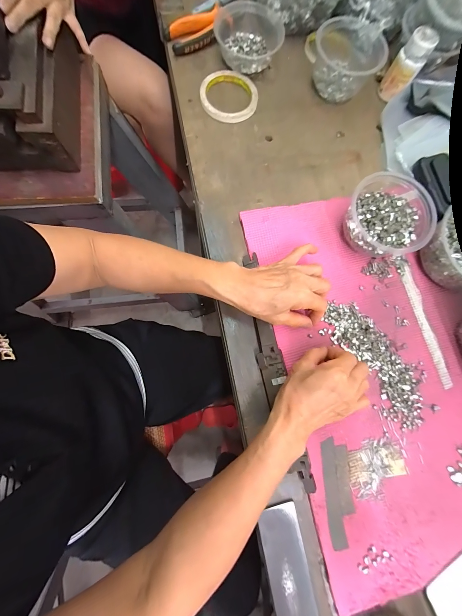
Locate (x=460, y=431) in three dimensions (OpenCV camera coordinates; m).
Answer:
(0.314, 0.169, 0.333)

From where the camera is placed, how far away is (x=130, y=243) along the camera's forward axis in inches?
12.55

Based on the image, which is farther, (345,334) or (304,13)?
(304,13)

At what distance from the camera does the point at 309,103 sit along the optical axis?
1.442 feet

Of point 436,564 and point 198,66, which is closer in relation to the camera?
point 436,564

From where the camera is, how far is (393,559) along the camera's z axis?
29.5 cm

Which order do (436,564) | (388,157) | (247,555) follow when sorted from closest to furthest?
(436,564), (388,157), (247,555)

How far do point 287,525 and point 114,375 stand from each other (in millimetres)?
312

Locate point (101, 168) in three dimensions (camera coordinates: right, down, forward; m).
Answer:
(-0.234, -0.252, 0.441)

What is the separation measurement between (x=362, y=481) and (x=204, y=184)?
0.48 metres

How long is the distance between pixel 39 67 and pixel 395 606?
2.754ft

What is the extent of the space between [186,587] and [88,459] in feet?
0.52

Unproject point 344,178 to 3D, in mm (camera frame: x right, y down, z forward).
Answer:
(191, -218, 410)

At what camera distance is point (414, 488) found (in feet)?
1.03

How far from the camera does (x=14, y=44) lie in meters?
0.35

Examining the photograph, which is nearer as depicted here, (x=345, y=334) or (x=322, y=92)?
(x=345, y=334)

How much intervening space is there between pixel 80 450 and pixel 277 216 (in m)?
0.39

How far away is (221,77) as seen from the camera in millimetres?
420

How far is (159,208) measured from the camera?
976mm

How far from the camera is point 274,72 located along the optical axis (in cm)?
44.0

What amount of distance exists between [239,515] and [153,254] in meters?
0.30

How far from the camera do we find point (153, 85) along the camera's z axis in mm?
528

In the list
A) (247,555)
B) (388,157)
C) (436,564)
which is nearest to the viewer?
(436,564)
